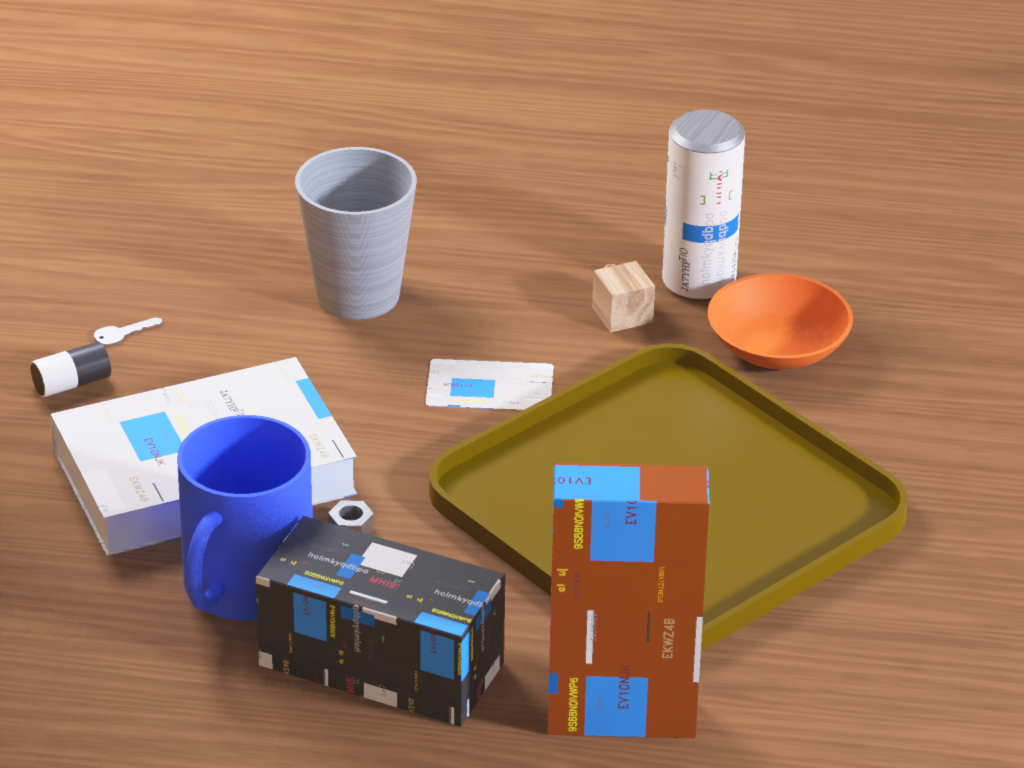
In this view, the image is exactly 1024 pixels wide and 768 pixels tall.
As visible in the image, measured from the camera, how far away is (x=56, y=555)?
7.711 ft

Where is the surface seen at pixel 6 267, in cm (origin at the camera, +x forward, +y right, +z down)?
(261.0, -36.6, -8.4)

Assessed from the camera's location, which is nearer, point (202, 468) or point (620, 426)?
point (202, 468)

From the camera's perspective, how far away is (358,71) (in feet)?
9.284

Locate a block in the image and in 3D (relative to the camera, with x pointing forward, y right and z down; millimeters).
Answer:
[623, 296], at (2540, 79, -62)

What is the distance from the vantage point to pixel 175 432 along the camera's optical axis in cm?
240.4

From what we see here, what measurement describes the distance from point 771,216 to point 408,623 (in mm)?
611

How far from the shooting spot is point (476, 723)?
87.63 inches

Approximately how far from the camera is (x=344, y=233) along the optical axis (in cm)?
250.8

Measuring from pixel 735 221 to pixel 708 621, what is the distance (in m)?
0.371

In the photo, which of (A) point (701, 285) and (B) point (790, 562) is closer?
(B) point (790, 562)

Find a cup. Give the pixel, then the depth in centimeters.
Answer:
[356, 227], 250.3 centimeters

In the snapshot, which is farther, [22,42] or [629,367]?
[22,42]

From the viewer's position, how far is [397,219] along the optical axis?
8.252 feet

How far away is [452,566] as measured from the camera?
2231mm

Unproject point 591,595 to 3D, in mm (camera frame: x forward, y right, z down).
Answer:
(2150, 47, 126)

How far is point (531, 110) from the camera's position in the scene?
278.8 centimetres

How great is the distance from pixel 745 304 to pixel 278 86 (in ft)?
1.518

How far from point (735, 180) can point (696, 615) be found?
18.56 inches
